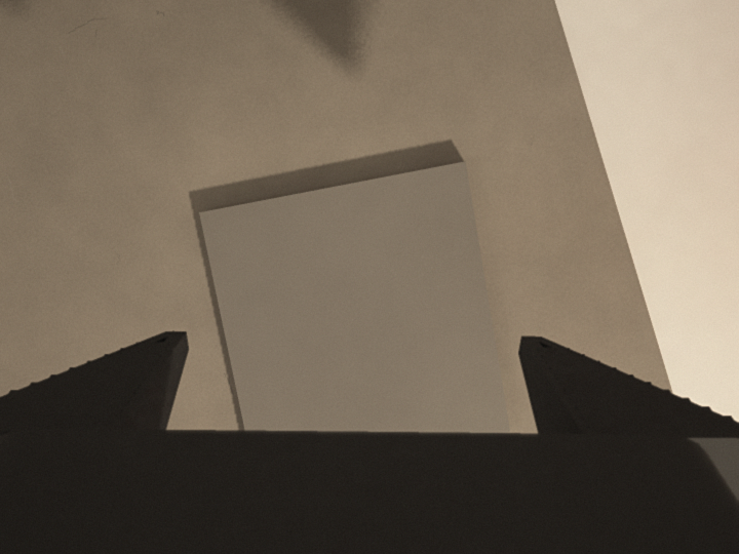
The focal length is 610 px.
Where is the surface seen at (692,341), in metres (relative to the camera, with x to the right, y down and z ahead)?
(0.103, 0.020, 0.195)

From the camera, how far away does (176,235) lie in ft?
0.688

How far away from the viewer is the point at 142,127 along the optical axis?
0.678 feet

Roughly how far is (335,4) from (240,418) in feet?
0.467

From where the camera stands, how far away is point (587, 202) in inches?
7.59

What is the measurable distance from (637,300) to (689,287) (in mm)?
16

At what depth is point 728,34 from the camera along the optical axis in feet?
0.600

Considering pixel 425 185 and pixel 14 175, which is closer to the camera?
pixel 425 185

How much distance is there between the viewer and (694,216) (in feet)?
0.624

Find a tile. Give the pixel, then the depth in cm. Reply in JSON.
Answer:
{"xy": [359, 308], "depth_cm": 20.0}

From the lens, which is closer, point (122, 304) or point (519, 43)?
point (519, 43)

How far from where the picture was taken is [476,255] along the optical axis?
19.4 cm

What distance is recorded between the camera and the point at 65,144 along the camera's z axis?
0.690ft

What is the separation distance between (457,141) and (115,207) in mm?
119

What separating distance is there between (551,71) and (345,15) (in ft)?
0.221

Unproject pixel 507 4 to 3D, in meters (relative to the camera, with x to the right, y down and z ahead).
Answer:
(0.043, -0.084, 0.188)

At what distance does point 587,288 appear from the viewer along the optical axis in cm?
19.6
